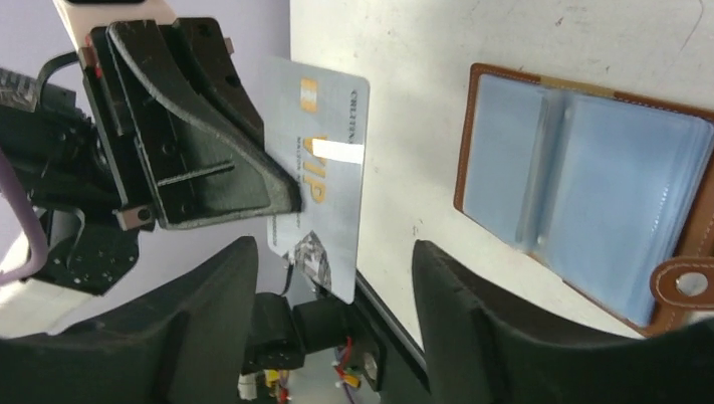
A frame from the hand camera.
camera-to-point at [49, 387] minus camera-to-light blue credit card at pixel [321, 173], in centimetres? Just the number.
-11.0
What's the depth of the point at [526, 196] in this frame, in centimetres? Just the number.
25.3
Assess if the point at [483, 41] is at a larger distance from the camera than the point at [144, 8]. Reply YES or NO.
YES
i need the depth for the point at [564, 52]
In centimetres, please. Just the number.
22.8
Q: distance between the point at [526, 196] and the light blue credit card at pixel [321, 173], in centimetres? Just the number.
14.6
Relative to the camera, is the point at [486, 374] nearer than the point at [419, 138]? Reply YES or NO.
YES
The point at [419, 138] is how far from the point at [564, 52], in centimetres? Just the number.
15.0
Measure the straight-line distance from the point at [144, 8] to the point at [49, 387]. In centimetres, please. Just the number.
23.4
